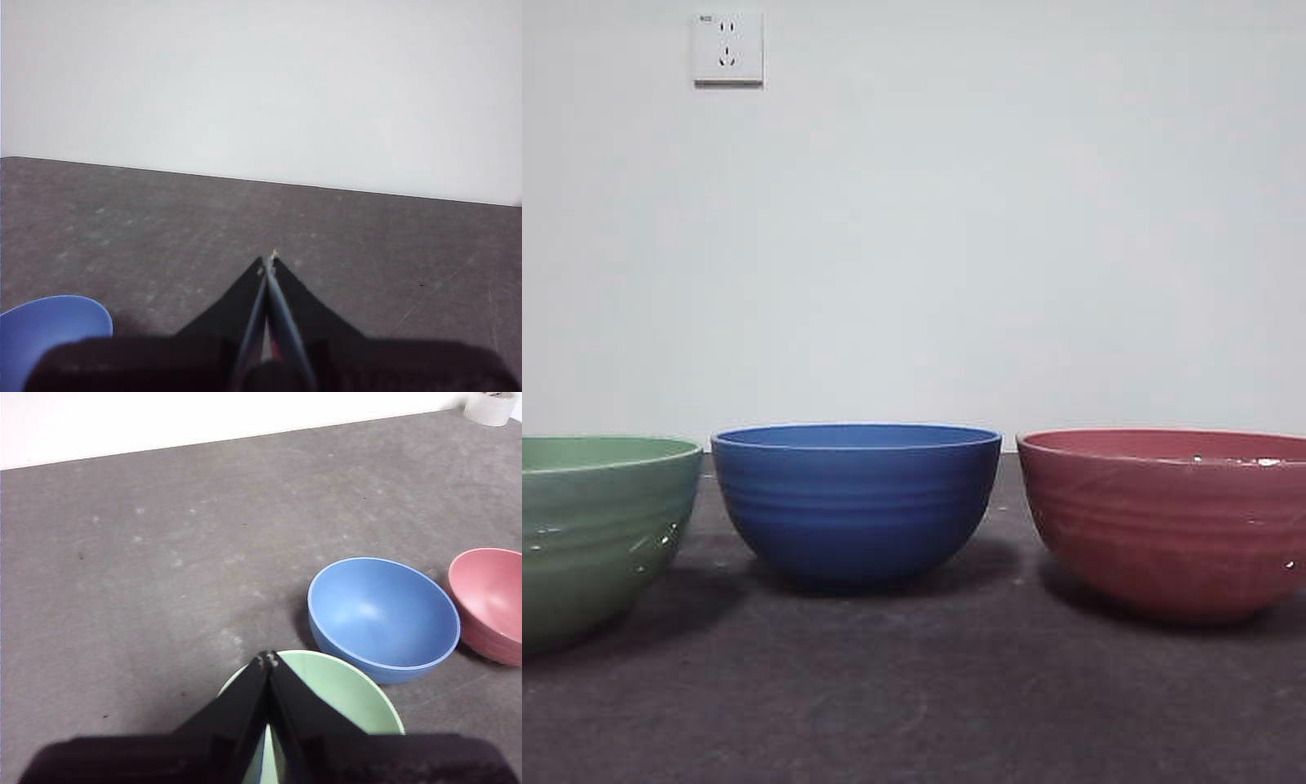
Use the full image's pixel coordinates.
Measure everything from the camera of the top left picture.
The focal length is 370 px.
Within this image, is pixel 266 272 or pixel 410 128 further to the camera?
pixel 410 128

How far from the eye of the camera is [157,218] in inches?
27.57

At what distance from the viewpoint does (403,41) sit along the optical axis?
2.168 feet

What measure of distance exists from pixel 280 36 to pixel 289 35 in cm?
1.7

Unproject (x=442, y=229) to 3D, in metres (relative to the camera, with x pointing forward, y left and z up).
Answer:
(0.671, -0.318, -0.064)

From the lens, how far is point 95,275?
1.832 feet

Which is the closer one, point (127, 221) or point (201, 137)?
point (127, 221)

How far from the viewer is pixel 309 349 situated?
2.78 inches

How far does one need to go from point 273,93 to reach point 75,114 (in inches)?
18.74

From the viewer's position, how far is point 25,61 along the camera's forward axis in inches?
32.58

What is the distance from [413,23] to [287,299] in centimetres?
68.4

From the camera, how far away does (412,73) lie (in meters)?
0.682

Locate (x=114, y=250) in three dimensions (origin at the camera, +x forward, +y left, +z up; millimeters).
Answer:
(612, 253, -92)

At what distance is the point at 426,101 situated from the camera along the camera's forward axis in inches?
27.57

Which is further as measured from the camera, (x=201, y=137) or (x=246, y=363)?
(x=201, y=137)

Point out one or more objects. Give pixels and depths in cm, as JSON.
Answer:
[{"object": "blue bowl", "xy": [50, 334], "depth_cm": 42.1}]

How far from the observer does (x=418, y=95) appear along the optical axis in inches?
27.50

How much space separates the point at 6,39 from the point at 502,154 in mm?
1070
